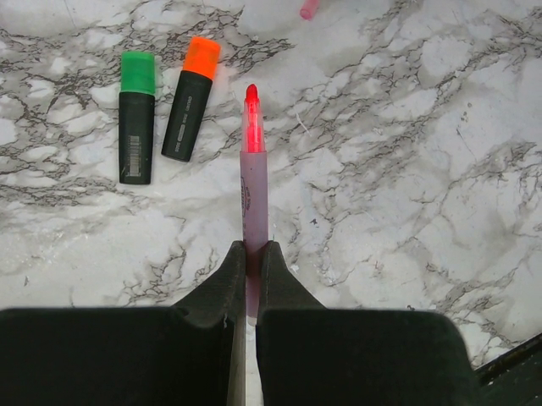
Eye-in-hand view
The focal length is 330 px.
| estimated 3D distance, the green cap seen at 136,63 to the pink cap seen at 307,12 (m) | 0.17 |
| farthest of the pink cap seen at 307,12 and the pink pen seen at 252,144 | pink cap |
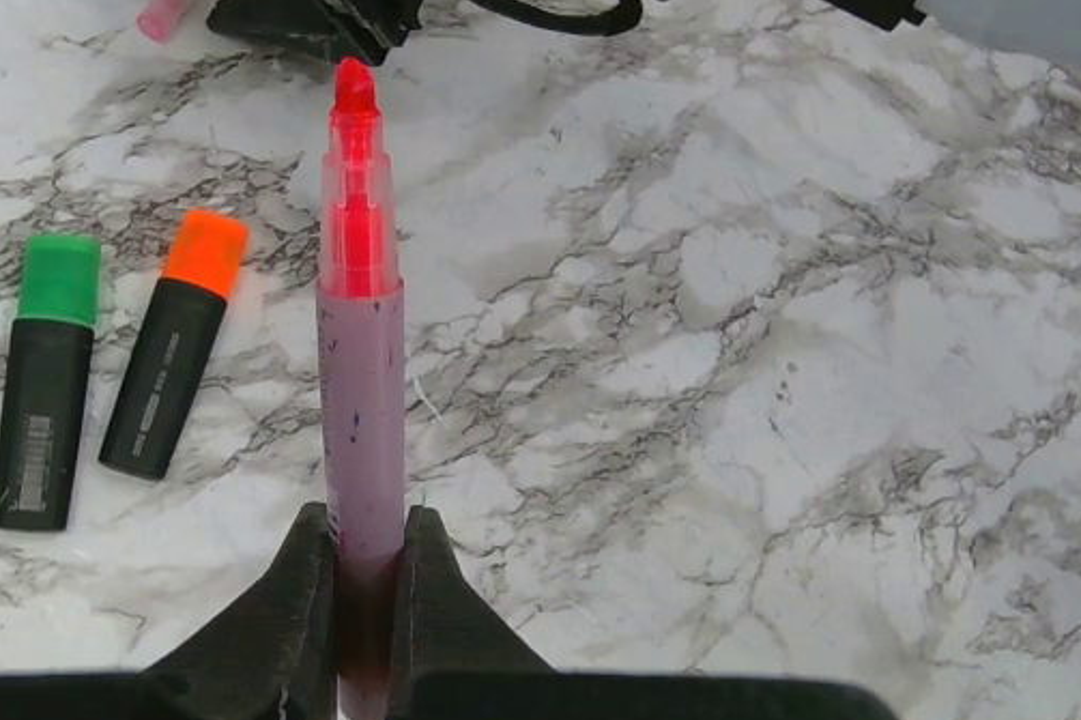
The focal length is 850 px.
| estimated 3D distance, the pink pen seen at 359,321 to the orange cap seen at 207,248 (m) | 0.24 |
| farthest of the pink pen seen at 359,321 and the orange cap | orange cap |
